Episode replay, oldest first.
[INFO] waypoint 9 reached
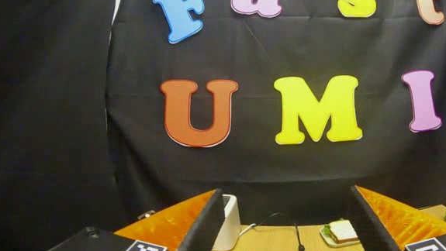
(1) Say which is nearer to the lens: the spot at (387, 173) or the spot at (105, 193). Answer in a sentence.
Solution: It's the spot at (387, 173).
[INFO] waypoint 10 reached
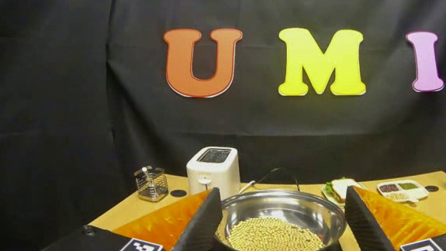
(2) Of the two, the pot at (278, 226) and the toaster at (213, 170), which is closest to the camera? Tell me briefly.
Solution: The pot, by the look of it.
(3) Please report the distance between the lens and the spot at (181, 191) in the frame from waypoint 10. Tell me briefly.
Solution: Roughly 77.7 centimetres.
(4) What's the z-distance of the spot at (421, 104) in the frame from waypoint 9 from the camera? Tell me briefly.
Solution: Estimated at 70.8 centimetres.
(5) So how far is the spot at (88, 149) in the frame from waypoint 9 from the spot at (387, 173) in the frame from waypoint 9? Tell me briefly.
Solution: Close to 114.0 centimetres.
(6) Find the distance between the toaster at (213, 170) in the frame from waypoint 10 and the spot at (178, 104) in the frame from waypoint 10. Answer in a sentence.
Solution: I get 39.3 centimetres.
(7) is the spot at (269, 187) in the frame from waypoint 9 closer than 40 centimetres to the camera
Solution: No.
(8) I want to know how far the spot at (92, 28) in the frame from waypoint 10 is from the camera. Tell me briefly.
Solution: Depth: 82.0 centimetres.
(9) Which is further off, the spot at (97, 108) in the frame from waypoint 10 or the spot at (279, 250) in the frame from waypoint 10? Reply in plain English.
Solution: Looks like the spot at (97, 108) in the frame from waypoint 10.
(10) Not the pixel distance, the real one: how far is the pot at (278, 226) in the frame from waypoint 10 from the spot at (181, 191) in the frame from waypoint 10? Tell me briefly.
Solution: approx 36.4 centimetres
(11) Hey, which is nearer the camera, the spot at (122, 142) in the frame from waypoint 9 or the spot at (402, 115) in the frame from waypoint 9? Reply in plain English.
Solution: The spot at (402, 115) in the frame from waypoint 9, by the look of it.
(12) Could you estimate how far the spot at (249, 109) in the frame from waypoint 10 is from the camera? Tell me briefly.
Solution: 88.5 centimetres from the camera.
